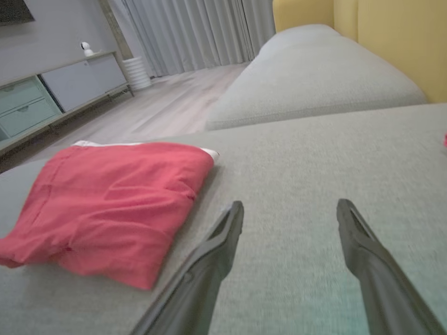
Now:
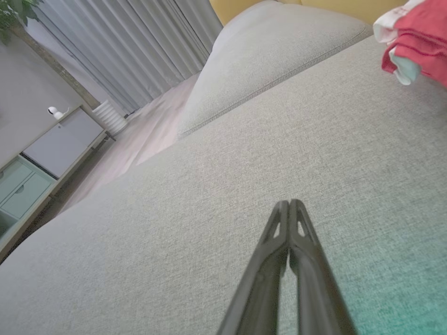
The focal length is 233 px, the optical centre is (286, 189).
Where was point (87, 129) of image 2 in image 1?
[111, 76]
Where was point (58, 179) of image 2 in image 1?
[64, 113]
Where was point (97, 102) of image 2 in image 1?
[131, 54]
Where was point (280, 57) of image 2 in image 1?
[331, 88]
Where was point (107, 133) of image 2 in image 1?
[128, 86]
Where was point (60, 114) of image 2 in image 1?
[91, 52]
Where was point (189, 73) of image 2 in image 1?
[227, 62]
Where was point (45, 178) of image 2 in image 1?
[52, 107]
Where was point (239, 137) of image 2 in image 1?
[282, 158]
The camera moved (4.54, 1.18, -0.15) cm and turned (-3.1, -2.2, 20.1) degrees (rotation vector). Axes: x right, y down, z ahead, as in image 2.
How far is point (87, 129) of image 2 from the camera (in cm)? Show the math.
In image 1: (111, 76)
Lens distortion: too large to triangulate
Estimated depth ≈ 238.7 cm
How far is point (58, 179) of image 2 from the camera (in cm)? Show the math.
In image 1: (64, 113)
Lens distortion: too large to triangulate
Estimated depth ≈ 191.2 cm
